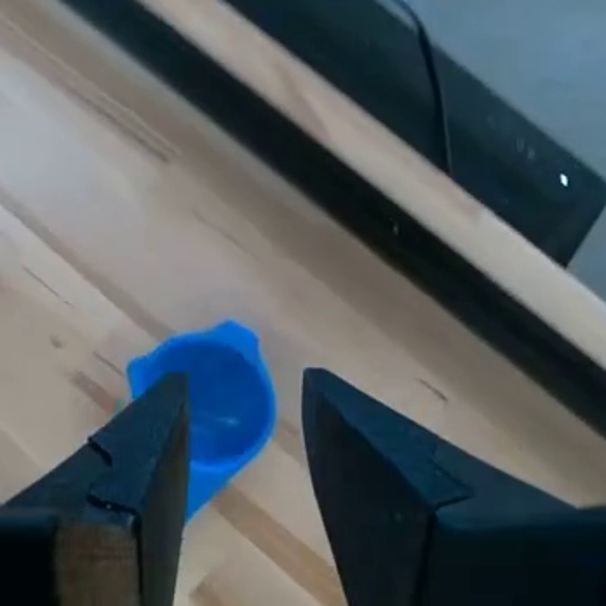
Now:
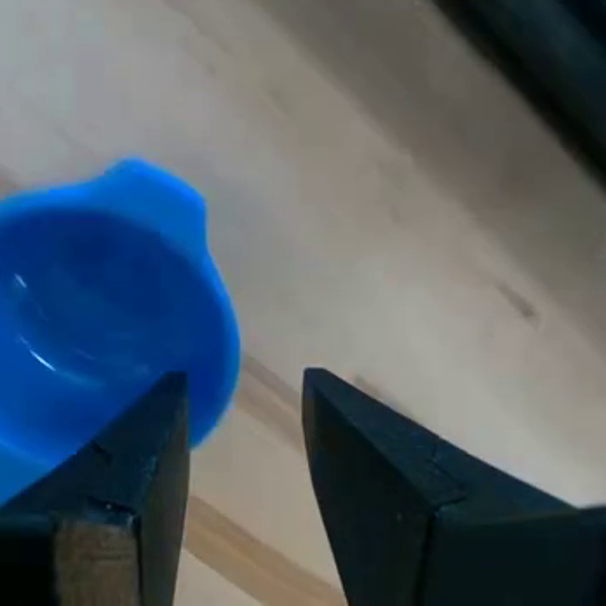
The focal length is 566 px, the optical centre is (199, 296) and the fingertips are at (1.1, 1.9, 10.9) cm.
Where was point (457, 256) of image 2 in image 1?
[395, 365]
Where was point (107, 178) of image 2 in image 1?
[214, 327]
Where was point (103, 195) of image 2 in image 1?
[217, 334]
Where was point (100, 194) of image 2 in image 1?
[215, 334]
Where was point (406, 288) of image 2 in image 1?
[369, 382]
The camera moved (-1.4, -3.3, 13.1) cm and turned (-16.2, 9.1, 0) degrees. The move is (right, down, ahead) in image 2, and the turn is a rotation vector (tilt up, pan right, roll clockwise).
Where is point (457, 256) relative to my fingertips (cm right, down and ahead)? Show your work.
In image 1: (395, 365)
Lens distortion: small
With the camera's turn undone = (395, 365) rotated by (16.2, -9.1, 0) degrees = (299, 204)
Parallax in x = 299 − 457 = -158 px
Pixels from centre = 299 − 199 = 100 px
Depth = (focal length × move right − pixels from centre × move ahead) ÷ parallax = (566 × (-1.4) − 100 × 13.1) ÷ (-158) = (-792.4 − 1310) ÷ (-158) = -2102.4 ÷ (-158) = 13.3 cm
Right of the camera = (x − centre x) × depth ÷ focal length = (457 − 199) × 13.3 ÷ 566 = 6.1 cm
Down from the camera = (y − centre y) × depth ÷ focal length = (256 − 296) × 13.3 ÷ 566 = -0.9 cm
From the fingertips = (right, down, depth) − fingertips = (6.1, -0.9, 13.3) − (1.1, 1.9, 10.9) = (5.0, -2.8, 2.4) cm
Between the fingers? no
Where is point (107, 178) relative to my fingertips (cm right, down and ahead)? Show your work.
In image 1: (214, 327)
Lens distortion: small, but the point shifts too little to triangulate reliably
Estimated depth ≈ 9.4 cm
Right of the camera = (x − centre x) × depth ÷ focal length = (107 − 199) × 9.4 ÷ 566 = -1.5 cm
Down from the camera = (y − centre y) × depth ÷ focal length = (178 − 296) × 9.4 ÷ 566 = -2.0 cm
From the fingertips = (right, down, depth) − fingertips = (-1.5, -2.0, 9.4) − (1.1, 1.9, 10.9) = (-2.6, -3.9, -1.5) cm
Between the fingers? no
